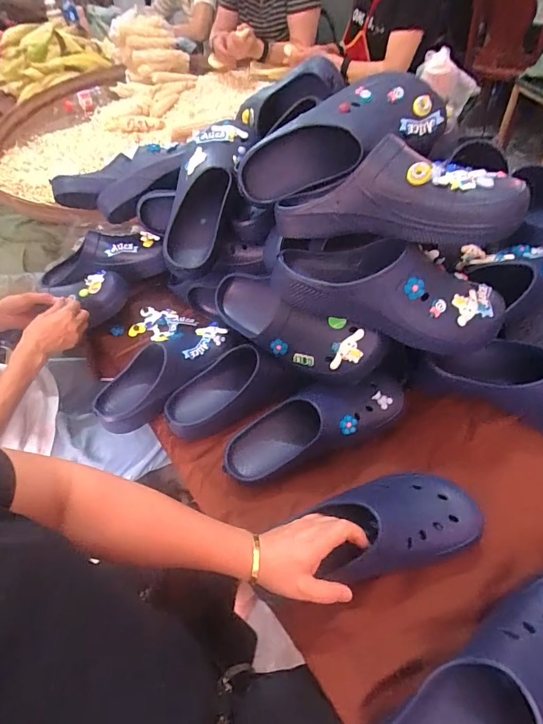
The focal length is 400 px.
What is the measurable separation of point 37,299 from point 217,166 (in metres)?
0.414

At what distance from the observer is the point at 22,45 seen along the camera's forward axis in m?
2.096

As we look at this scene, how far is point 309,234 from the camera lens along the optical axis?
54.0 centimetres

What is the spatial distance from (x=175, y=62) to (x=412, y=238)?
1609 millimetres

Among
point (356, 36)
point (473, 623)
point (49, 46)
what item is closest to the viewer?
point (473, 623)

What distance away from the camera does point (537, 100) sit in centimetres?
204.7

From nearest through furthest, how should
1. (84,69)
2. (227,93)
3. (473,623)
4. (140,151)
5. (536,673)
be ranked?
(536,673) → (473,623) → (140,151) → (227,93) → (84,69)

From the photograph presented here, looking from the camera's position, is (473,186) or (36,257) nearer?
(473,186)

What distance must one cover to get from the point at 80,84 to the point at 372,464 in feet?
6.530

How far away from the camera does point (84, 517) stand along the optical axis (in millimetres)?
385

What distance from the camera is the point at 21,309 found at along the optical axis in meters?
0.748

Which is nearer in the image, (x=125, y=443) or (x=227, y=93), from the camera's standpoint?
(x=125, y=443)

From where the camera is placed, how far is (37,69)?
1797 mm

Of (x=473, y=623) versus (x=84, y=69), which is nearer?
(x=473, y=623)

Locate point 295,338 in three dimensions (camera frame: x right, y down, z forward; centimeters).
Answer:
(3.5, -3.4, 57.8)

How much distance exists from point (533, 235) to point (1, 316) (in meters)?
0.933

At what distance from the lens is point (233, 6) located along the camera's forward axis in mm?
1863

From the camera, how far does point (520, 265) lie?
1.862 feet

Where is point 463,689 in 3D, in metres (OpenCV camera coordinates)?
(0.191, 0.327, 0.401)

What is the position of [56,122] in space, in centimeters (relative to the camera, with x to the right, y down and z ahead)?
(-86.5, -96.7, 162.2)

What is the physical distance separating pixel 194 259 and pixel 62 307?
26.0 cm

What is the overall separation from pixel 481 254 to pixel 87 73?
6.253 feet

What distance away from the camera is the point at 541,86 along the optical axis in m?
1.998
